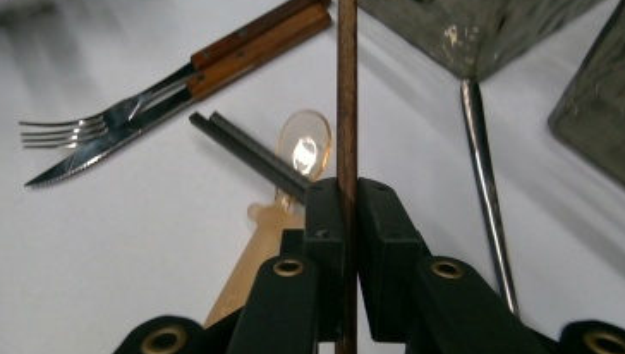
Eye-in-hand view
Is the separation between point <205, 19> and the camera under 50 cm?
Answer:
Yes
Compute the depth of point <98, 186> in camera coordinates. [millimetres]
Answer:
205 mm, roughly.
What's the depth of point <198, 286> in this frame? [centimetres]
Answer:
Close to 16.5 cm.
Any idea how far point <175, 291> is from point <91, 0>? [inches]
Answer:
10.8 in or so.
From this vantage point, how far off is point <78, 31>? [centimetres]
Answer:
29.0 cm.
